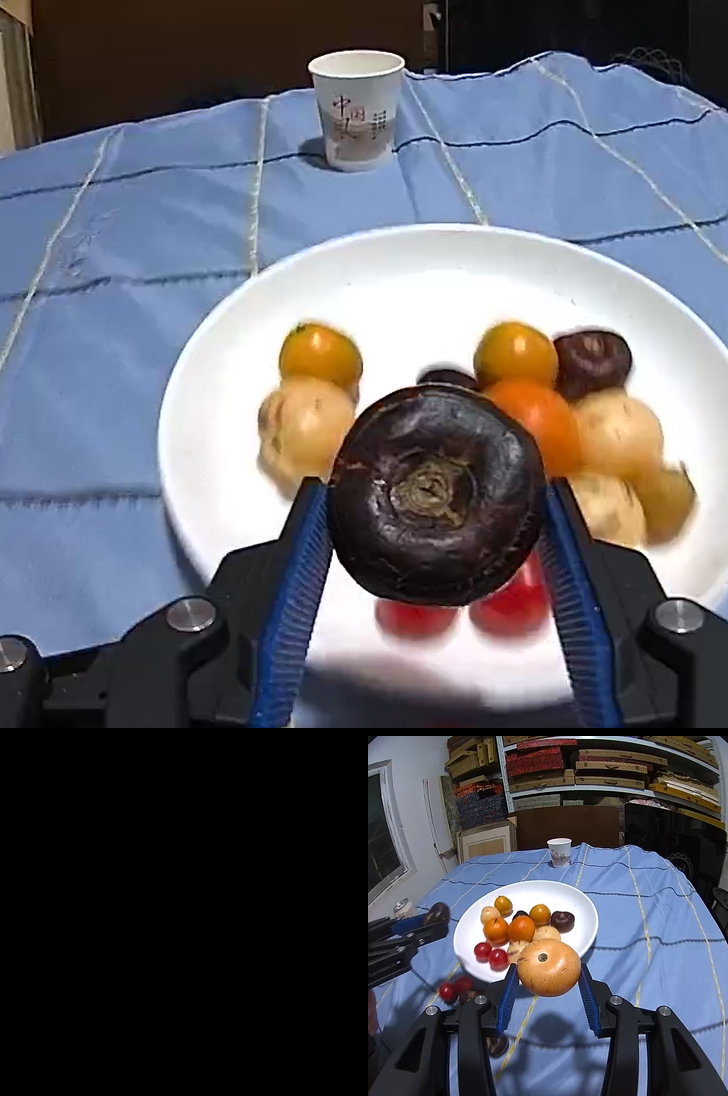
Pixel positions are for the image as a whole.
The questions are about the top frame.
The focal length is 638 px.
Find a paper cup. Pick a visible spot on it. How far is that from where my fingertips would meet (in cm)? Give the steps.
Where the fingertips would meet: at (430, 505), depth: about 13.1 cm
Paper cup: at (354, 109), depth: about 44.9 cm
Forward = object depth - fingertip depth = 44.9 - 13.1 = 31.8 cm
Right of the fingertips: about -5.7 cm
Down from the fingertips: about -20.6 cm
Distance = sqrt(forward^2 + right^2 + down^2) = sqrt(31.8^2 + (-5.7)^2 + (-20.6)^2) = 38.3 cm
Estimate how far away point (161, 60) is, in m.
1.109
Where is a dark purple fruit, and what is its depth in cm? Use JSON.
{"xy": [437, 494], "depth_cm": 11.2}
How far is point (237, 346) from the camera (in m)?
0.289
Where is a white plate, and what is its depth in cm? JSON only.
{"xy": [236, 371], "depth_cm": 28.2}
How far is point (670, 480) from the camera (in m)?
0.227
